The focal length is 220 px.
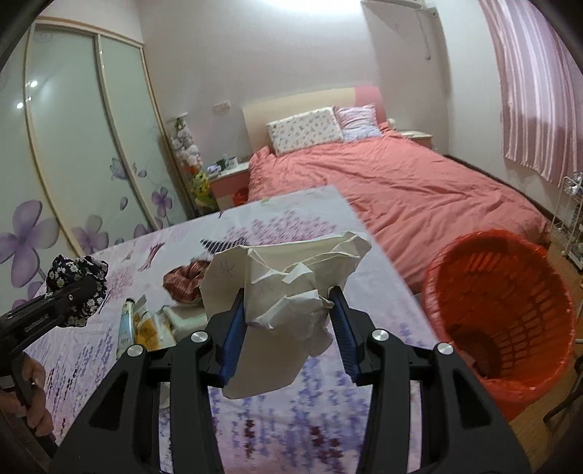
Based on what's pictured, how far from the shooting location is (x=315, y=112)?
191.4 centimetres

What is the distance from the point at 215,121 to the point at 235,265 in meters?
2.366

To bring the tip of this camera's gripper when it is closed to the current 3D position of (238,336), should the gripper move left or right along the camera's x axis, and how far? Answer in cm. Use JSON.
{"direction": "left", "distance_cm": 2.4}

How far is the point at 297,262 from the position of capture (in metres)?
0.119

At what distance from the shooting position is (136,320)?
224mm

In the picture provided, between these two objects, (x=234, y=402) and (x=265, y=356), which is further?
(x=234, y=402)

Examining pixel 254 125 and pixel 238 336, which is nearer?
pixel 238 336

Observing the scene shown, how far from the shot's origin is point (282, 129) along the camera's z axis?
1.919m

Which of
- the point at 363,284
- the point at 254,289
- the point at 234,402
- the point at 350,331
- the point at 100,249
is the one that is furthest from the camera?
the point at 100,249

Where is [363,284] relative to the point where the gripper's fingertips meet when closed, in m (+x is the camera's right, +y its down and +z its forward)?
(0.084, 0.018, 0.122)

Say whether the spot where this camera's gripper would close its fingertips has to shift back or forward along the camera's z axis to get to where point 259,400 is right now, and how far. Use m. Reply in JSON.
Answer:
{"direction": "forward", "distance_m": 0.033}

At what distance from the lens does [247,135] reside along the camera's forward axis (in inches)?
83.47

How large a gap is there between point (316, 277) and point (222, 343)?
0.193 ft

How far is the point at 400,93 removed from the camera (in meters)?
1.992

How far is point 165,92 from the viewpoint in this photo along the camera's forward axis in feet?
5.659

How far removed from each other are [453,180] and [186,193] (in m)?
2.448

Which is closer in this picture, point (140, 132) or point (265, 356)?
point (265, 356)

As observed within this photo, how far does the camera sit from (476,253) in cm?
27.8

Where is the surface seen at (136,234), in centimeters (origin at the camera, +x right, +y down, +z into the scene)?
(-114.1, -2.6, 137.9)

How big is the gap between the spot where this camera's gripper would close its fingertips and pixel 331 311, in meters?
0.031

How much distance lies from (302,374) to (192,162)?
2263 millimetres

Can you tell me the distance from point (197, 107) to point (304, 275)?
8.020 ft

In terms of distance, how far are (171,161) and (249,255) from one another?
245.1 cm

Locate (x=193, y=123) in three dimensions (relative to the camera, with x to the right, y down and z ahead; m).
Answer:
(-1.017, -1.200, 1.965)

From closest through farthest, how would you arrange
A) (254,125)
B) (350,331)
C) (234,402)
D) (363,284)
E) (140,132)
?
(350,331), (234,402), (363,284), (140,132), (254,125)

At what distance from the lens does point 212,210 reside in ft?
7.533

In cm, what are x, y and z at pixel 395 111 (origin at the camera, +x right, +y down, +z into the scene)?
(120.9, -146.9, 211.1)
